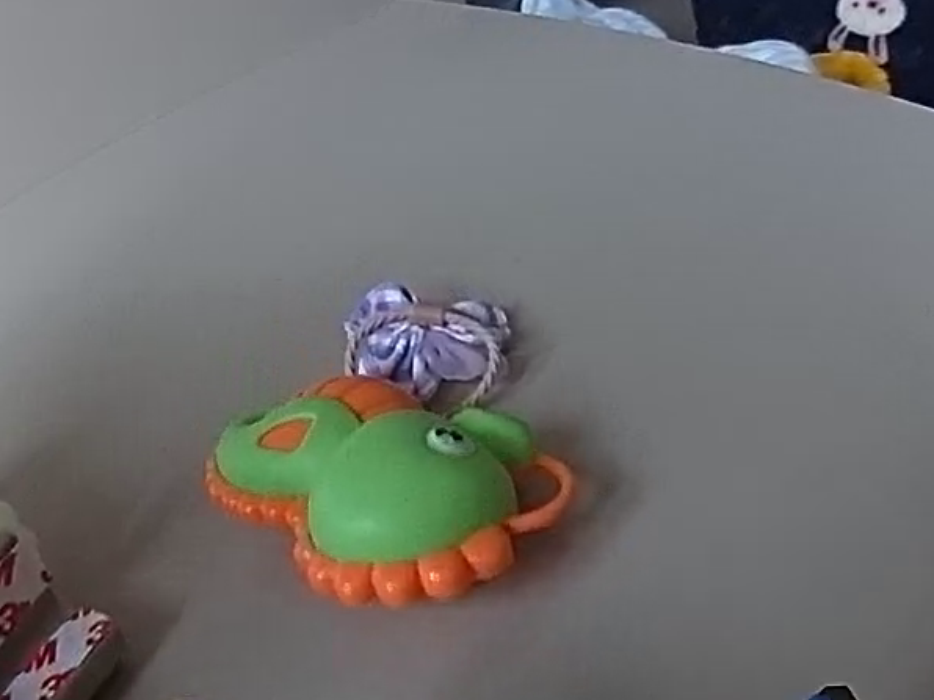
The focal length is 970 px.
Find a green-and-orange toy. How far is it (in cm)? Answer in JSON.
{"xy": [398, 506], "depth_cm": 16.9}
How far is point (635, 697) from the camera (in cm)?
15.9
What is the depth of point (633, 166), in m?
0.291
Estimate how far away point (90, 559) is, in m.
0.212
